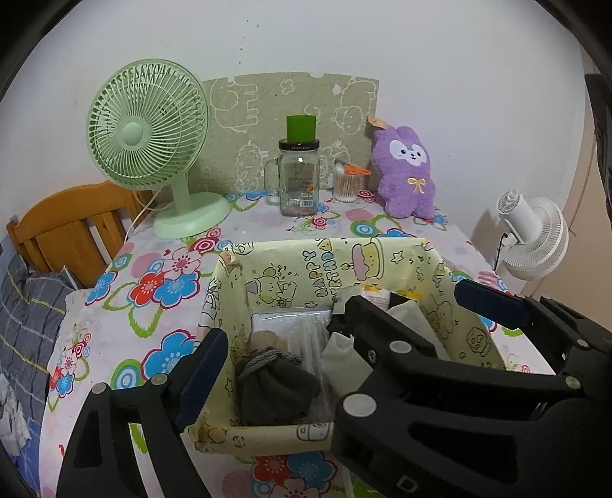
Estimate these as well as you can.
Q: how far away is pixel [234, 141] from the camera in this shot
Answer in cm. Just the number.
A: 45.5
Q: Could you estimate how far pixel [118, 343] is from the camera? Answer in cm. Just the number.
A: 21.2
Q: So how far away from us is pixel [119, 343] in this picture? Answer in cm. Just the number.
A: 21.3
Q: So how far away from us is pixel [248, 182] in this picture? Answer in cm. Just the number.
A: 52.4
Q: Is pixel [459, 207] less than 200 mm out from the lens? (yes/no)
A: no
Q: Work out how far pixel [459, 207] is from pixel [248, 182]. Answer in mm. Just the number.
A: 627
